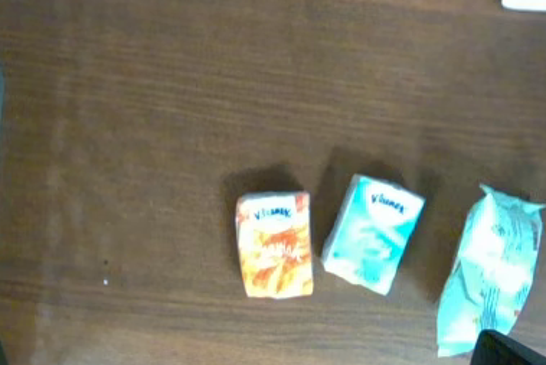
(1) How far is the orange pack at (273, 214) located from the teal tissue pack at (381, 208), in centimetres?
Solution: 7.8 centimetres.
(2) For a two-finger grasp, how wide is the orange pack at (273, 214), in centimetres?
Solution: 5.2 centimetres.
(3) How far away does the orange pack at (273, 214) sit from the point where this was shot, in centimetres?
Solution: 34.5 centimetres.
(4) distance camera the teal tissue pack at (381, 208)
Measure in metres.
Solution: 0.338 metres.
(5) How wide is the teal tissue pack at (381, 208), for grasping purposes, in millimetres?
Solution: 52 millimetres.
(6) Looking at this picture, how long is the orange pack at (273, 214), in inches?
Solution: 3.1 inches.
